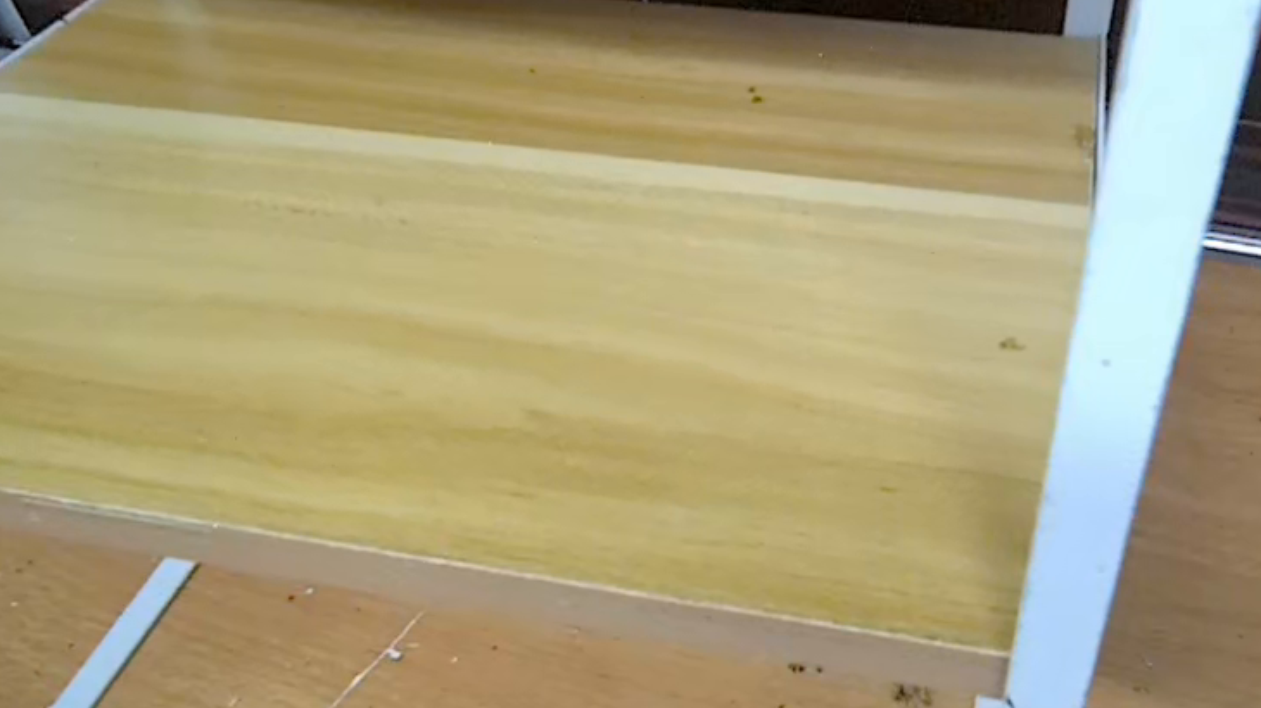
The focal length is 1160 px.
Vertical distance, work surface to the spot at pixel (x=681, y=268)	16.2 centimeters
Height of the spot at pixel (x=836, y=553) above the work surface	16.1 centimeters
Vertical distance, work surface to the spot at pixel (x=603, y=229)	16.2 centimeters
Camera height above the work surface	30.4 centimeters
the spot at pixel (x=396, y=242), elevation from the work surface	16.2 centimeters
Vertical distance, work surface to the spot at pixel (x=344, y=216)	16.3 centimeters
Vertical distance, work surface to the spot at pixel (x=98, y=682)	0.0 centimeters
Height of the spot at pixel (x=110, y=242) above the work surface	16.3 centimeters
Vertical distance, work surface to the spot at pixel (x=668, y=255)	16.2 centimeters
